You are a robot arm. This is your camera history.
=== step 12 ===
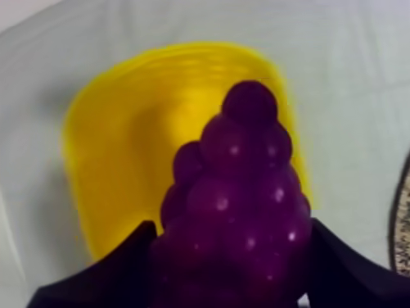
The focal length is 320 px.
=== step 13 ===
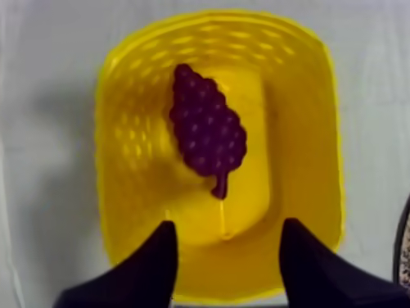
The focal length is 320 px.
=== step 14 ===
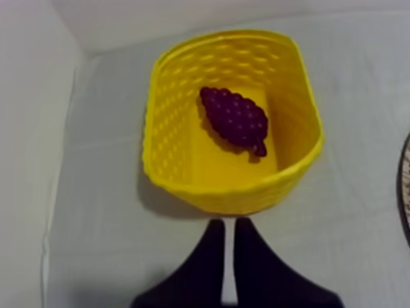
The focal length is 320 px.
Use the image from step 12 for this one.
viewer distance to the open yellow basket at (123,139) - 34.3 centimetres.
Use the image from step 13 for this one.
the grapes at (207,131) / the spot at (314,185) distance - 10.8 centimetres.
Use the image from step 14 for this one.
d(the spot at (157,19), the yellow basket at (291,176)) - 43.6 centimetres.
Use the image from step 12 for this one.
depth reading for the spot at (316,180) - 34.2 centimetres.
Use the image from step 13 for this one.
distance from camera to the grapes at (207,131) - 29.2 centimetres.
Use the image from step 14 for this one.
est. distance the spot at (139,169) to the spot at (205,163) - 10.2 centimetres.
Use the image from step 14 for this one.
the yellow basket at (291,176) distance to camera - 29.7 centimetres.
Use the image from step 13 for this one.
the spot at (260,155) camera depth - 34.4 centimetres.
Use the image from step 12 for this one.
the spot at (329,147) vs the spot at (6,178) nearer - The spot at (329,147).
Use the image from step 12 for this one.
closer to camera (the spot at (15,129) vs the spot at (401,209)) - The spot at (401,209).
